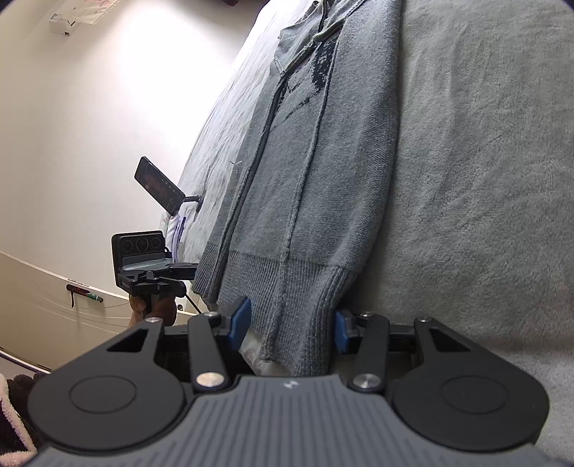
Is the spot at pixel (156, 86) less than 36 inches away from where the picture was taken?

no

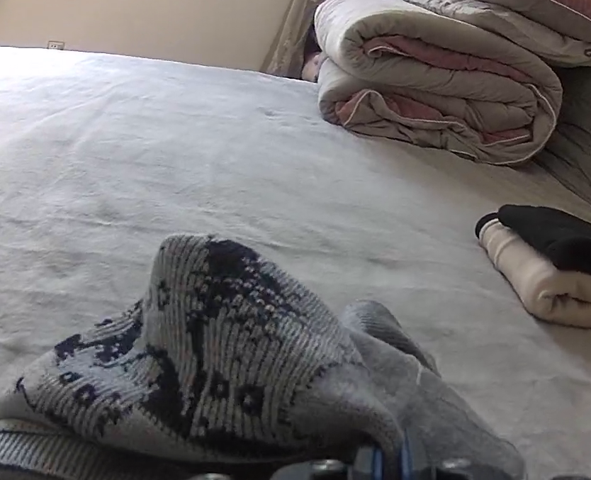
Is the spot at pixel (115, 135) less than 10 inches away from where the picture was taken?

no

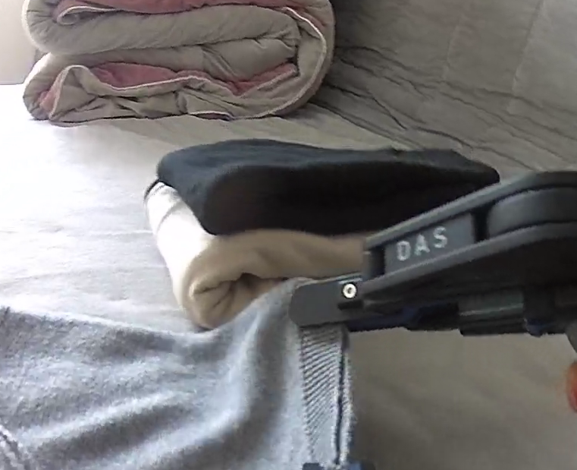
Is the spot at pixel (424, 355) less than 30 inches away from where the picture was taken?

yes

